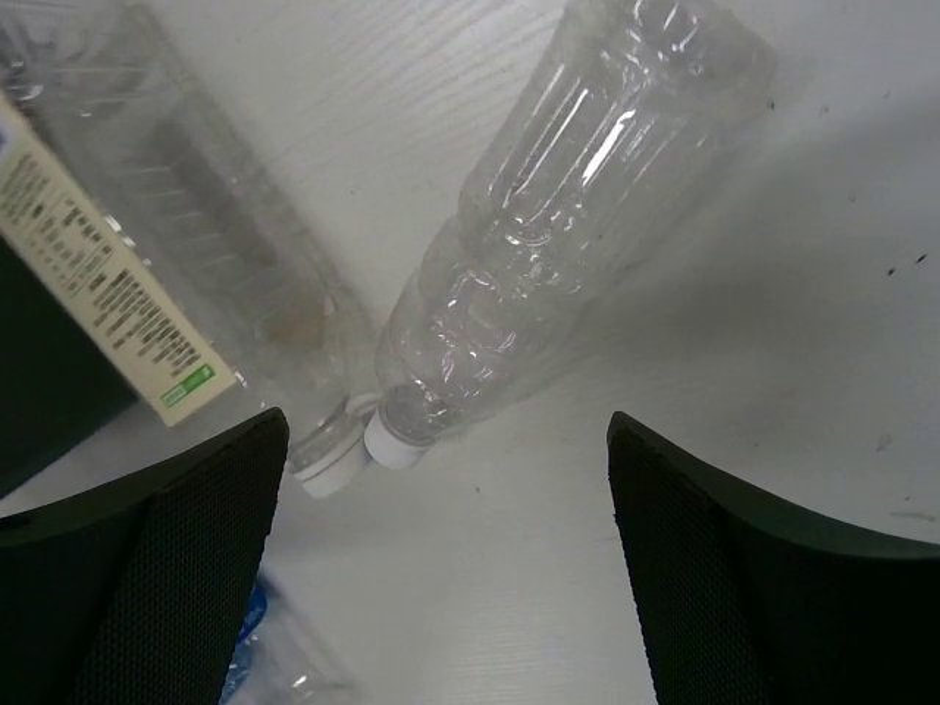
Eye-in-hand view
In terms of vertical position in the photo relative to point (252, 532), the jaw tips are further up.
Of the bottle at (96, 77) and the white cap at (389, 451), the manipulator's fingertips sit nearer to the white cap.
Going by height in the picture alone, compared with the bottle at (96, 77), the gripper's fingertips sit lower.
